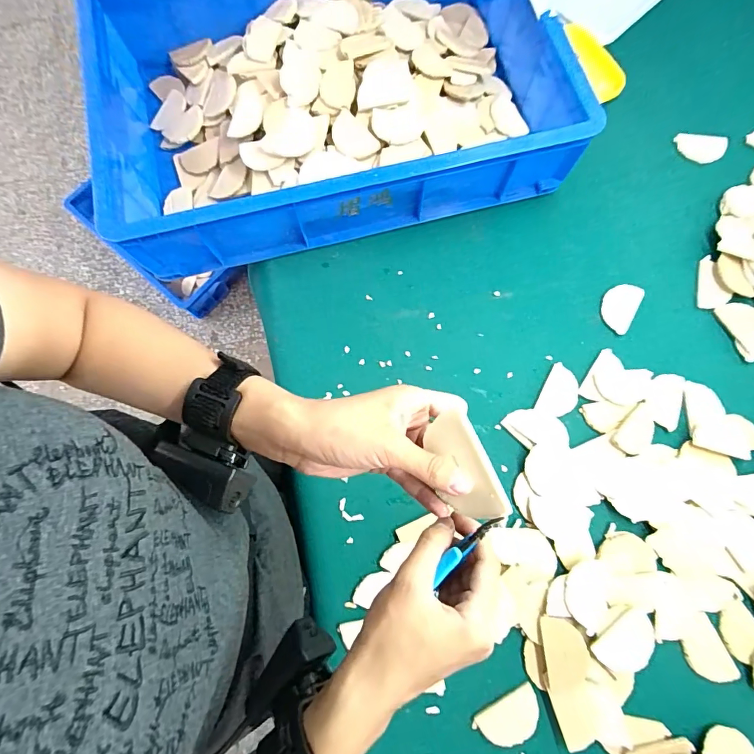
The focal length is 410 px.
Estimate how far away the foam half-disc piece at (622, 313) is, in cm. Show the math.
Opposite edges: (637, 286), (614, 333)
Actual size ≈ 7.1 cm
Size in the image = √((637 − 614)² + (333 − 286)²) = 52 px
Depth = focal length × actual size ÷ size in the image = 410 × 7.1 ÷ 52 = 56.0 cm
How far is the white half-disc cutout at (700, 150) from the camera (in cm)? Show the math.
Opposite edges: (673, 142), (728, 146)
Actual size ≈ 8.3 cm
Size in the image = √((728 − 673)² + (146 − 142)²) = 55 px
Depth = focal length × actual size ÷ size in the image = 410 × 8.3 ÷ 55 = 61.9 cm
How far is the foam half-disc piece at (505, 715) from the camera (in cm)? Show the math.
Opposite edges: (472, 727), (533, 689)
Actual size ≈ 7.8 cm
Size in the image = √((533 − 472)² + (727 − 689)²) = 72 px
Depth = focal length × actual size ÷ size in the image = 410 × 7.8 ÷ 72 = 44.4 cm
